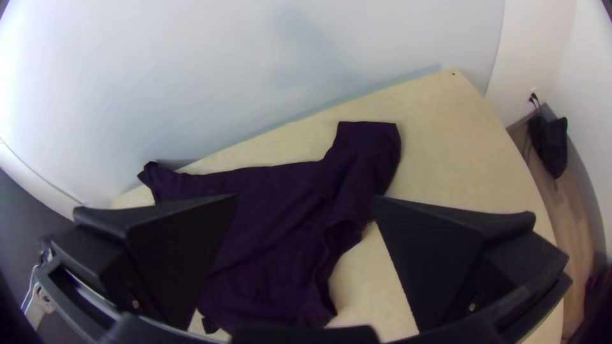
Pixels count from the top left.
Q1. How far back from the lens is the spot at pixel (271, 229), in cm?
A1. Roughly 33.9 cm.

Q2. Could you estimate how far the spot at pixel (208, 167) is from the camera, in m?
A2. I'd say 0.483 m.

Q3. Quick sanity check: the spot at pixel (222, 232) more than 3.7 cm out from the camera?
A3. yes

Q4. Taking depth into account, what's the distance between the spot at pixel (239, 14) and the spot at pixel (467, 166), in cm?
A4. roughly 45.3 cm

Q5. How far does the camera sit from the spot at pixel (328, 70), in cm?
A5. It's about 43.9 cm away.

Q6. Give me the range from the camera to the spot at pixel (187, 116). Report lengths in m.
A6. 0.452 m from the camera.

